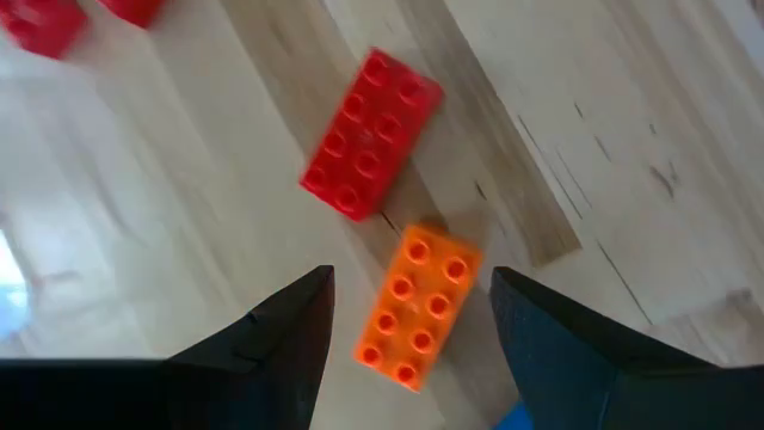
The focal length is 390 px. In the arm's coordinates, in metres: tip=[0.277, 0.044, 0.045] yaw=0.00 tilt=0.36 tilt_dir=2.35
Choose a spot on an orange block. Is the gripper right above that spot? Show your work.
Orange block: at (436, 263)
Where the gripper would land: (441, 255)
Offset right in the image ≈ -0.002 m
Offset up in the image ≈ -0.003 m
Image right, in the arm's axes = (cos(yaw), sin(yaw)) = (cos(0.00), sin(0.00)) = (1.000, 0.000)
Image up, in the arm's axes = (-sin(yaw), cos(yaw)) = (0.000, 1.000)
Move = offset right × image right + offset up × image up = -0.002 × (1.000, 0.000) + (-0.003) × (0.000, 1.000) = (-0.002, -0.003) m
New position = tip + move = (0.277, 0.044) + (-0.002, -0.003) = (0.275, 0.041) m
Distance to move = √((-0.002)² + (-0.003)²) = 0.004 m
Lined up (within 0.02 m)? 0.004 < 0.02, so yes
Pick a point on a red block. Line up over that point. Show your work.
Red block: at (394, 97)
Where the gripper would land: (441, 255)
Offset right in the image ≈ -0.018 m
Offset up in the image ≈ 0.062 m
Image right, in the arm's axes = (cos(yaw), sin(yaw)) = (cos(0.00), sin(0.00)) = (1.000, 0.000)
Image up, in the arm's axes = (-sin(yaw), cos(yaw)) = (0.000, 1.000)
Move = offset right × image right + offset up × image up = -0.018 × (1.000, 0.000) + 0.062 × (0.000, 1.000) = (-0.018, 0.062) m
New position = tip + move = (0.277, 0.044) + (-0.018, 0.062) = (0.259, 0.106) m
Distance to move = √((-0.018)² + 0.062²) = 0.065 m
Lined up already (within 0.02 m)? 0.065 ≥ 0.02, so no
